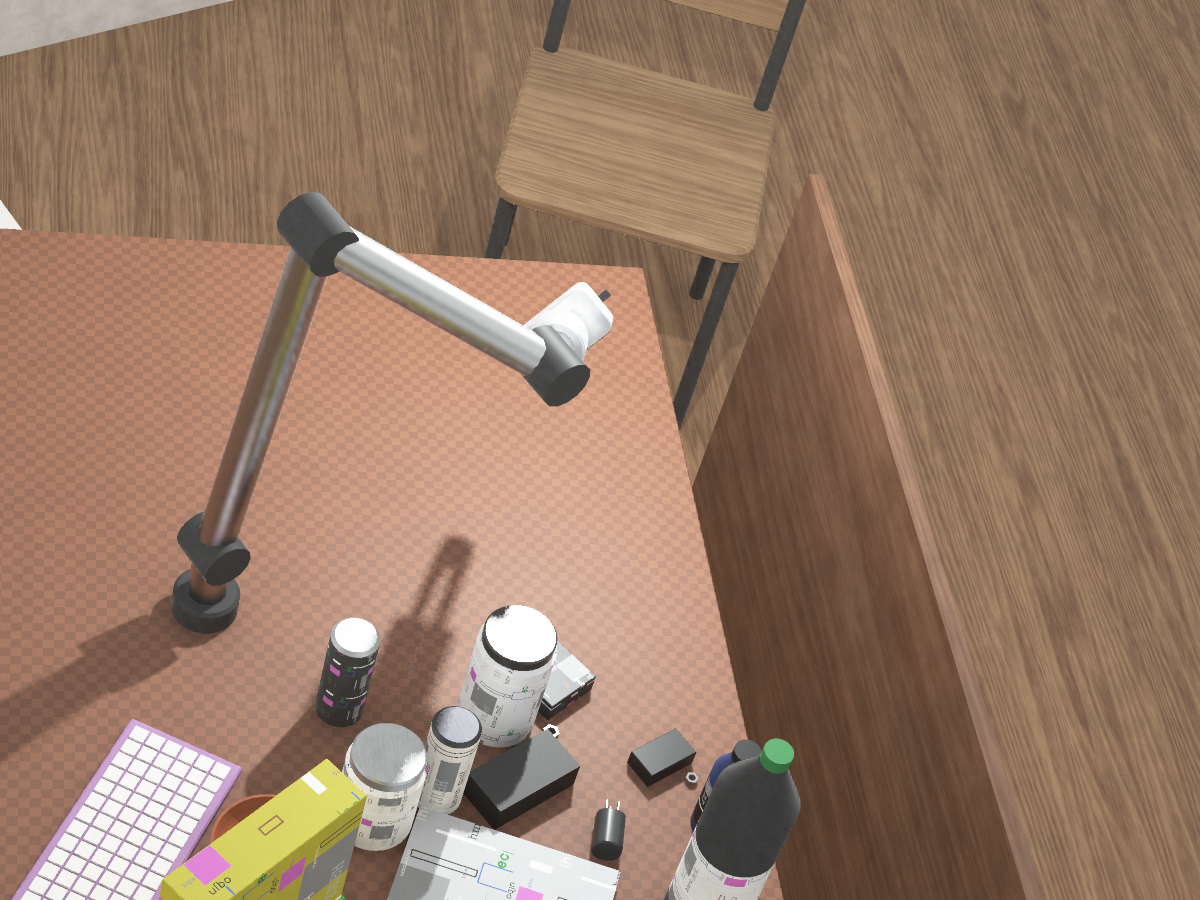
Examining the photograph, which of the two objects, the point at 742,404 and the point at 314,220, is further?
the point at 742,404

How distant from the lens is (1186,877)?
378.0 cm

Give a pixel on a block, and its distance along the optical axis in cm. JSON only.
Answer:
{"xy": [521, 779], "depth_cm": 254.4}

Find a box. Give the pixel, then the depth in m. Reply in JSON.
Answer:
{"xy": [661, 757], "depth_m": 2.621}

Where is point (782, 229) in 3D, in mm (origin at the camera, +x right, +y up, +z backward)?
(357, 432, -4646)

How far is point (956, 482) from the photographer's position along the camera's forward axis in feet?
14.021

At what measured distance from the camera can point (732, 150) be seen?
403.3 centimetres

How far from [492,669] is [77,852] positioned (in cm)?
46.4

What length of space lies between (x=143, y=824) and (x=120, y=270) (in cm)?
83.2

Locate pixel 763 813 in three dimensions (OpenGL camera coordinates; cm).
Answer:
(15.9, -35.4, -231.2)

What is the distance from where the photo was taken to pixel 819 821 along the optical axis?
299.3 cm

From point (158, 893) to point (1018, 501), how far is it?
2270mm

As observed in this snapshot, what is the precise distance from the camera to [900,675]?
2.754 metres

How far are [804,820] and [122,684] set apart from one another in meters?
0.944

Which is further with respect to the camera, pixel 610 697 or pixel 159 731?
pixel 610 697

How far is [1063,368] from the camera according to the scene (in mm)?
4550

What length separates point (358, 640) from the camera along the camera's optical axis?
2497 mm

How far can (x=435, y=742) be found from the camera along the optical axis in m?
2.445
